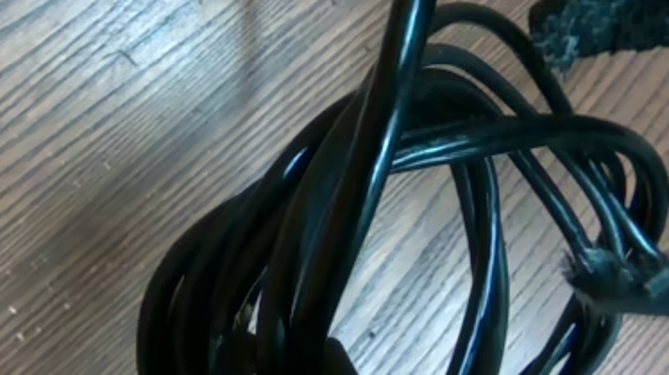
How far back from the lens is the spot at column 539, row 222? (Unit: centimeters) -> 28.1 centimeters
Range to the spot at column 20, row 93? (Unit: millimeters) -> 208 millimeters
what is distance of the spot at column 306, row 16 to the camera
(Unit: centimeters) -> 23.7 centimeters
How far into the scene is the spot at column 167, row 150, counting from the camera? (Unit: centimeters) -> 22.6 centimeters
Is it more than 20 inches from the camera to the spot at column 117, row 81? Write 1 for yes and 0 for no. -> 0
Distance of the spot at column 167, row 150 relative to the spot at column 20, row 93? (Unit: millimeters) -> 58 millimeters
